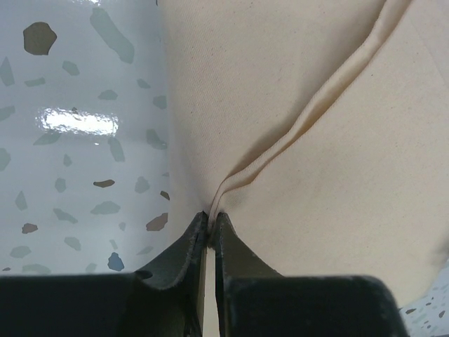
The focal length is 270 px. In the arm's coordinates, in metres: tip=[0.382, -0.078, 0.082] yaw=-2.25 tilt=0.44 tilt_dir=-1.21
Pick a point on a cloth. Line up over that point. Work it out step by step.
Cloth: at (309, 105)
Spot straight below the gripper: (204, 187)
Gap right in the image ≈ 0.079 m
Gap up in the image ≈ 0.044 m
Image right, in the arm's axes = (cos(yaw), sin(yaw)) = (cos(-2.25), sin(-2.25)) = (-0.628, -0.778)
Image up, in the arm's axes = (-sin(yaw), cos(yaw)) = (0.778, -0.628)
Move = gap right × image right + gap up × image up = 0.079 × (-0.628, -0.778) + 0.044 × (0.778, -0.628) = (-0.015, -0.089) m
New position = tip + move = (0.382, -0.078) + (-0.015, -0.089) = (0.367, -0.167) m
Length of the move = √((-0.015)² + (-0.089)²) = 0.090 m
Lined up before the move (within 0.02 m)? 0.090 ≥ 0.02, so no
